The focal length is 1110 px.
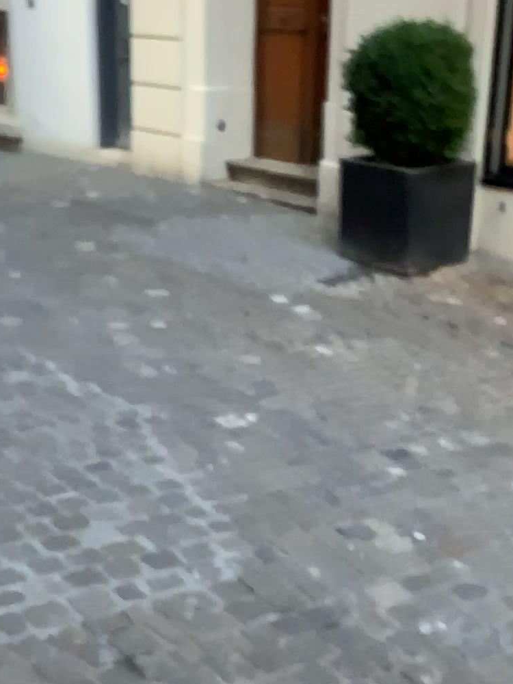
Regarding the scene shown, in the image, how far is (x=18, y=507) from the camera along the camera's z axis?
121 inches

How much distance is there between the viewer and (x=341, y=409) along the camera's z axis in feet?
13.8

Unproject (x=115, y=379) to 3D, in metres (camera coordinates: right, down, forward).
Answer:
(-0.54, 0.14, 4.27)

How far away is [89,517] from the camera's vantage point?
121 inches

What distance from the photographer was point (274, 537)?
3075 mm

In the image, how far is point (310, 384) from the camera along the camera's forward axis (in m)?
4.46

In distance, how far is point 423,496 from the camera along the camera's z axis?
11.4 feet

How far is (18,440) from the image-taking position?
11.7 feet

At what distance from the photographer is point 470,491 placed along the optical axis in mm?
3552

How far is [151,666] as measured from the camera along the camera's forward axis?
237 cm
